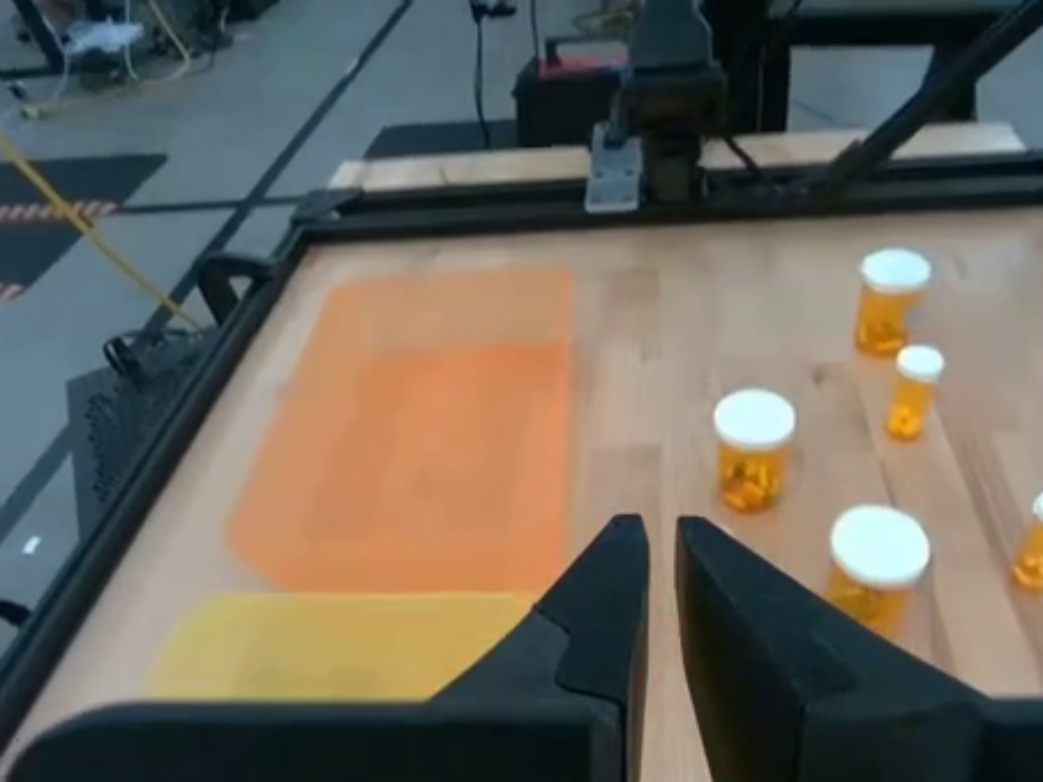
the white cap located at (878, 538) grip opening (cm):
4.5
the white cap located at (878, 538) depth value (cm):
35.9
